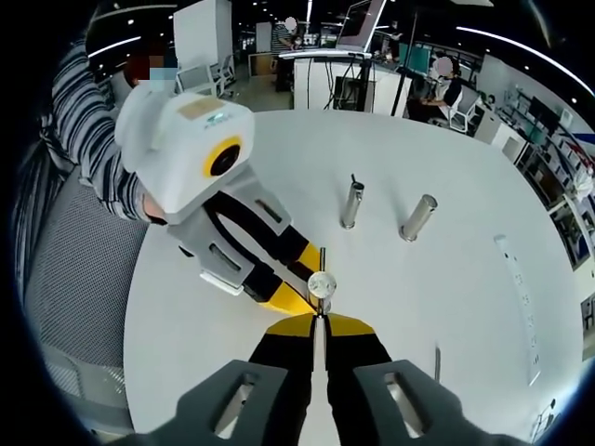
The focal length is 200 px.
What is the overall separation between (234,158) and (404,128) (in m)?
0.506

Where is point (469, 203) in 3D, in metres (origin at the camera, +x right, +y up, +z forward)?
(0.300, 0.045, 0.279)

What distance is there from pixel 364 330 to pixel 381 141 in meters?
0.397

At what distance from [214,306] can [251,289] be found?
0.083m

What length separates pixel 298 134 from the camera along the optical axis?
0.373 m

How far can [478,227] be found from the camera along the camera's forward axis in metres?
0.248

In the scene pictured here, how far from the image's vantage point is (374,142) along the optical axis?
0.369 meters

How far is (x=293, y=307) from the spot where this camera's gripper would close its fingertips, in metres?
0.019

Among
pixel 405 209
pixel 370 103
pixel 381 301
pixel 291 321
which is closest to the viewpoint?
pixel 291 321

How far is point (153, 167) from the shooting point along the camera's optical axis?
76mm

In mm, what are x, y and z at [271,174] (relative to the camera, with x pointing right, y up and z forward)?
(-58, 82, 291)

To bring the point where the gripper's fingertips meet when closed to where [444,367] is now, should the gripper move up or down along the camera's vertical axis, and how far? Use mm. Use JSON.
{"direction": "down", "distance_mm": 87}

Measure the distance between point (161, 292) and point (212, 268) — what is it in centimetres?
13.1

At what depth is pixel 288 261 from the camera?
0.501 feet

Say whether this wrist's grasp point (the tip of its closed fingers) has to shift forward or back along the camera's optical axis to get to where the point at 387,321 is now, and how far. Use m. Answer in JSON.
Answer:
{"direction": "forward", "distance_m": 0.043}

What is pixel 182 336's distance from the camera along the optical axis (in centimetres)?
14.7

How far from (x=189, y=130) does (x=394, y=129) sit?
49.4cm

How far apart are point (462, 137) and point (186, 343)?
0.890m

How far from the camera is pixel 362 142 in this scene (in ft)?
1.194

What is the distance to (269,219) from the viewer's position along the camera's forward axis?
0.152 metres

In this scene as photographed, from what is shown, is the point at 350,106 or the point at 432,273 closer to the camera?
the point at 432,273

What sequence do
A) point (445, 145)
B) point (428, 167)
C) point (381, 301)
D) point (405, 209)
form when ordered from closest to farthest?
point (381, 301)
point (405, 209)
point (428, 167)
point (445, 145)

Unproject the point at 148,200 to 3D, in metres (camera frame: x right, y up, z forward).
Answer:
(-0.113, 0.019, 0.103)

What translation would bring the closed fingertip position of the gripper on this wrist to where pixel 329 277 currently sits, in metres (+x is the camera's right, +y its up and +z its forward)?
(0.010, 0.027, 0.008)

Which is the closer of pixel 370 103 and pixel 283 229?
pixel 283 229

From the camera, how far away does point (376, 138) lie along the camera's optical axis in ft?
1.249
